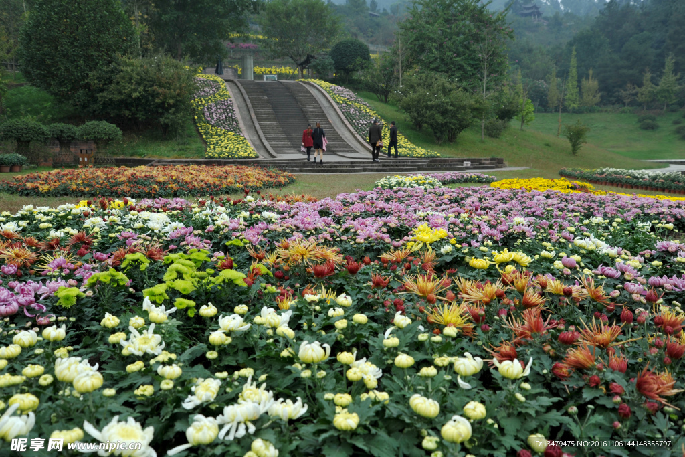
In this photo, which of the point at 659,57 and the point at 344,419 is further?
the point at 659,57

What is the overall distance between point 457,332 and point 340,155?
15.3 metres

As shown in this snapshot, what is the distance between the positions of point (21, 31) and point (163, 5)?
37.0 feet

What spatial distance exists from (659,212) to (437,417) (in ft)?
17.5

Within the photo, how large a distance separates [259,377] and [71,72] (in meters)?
18.0

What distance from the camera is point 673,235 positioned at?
16.4ft

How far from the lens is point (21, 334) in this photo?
4.90 feet

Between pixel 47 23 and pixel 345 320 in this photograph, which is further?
pixel 47 23

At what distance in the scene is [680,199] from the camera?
7.09 metres

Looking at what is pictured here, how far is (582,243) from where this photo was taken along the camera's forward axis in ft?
8.68

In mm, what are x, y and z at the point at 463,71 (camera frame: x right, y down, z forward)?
(7324, -9443, 24828)

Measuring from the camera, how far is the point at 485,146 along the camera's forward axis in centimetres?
2128

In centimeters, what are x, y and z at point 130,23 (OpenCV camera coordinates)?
(-871, -845, 1694)

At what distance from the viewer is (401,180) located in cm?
872

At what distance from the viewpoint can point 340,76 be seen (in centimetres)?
3075

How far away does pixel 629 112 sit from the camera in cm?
4634

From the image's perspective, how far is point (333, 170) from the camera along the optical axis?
13.1 meters

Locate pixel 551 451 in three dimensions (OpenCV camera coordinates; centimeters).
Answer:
(58, 62, 114)

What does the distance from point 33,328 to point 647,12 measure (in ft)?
238

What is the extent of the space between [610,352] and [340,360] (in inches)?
41.1

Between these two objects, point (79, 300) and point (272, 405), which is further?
point (79, 300)

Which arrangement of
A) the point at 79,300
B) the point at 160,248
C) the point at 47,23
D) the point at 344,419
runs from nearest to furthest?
the point at 344,419, the point at 79,300, the point at 160,248, the point at 47,23

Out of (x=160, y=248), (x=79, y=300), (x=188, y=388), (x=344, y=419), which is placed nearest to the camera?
(x=344, y=419)
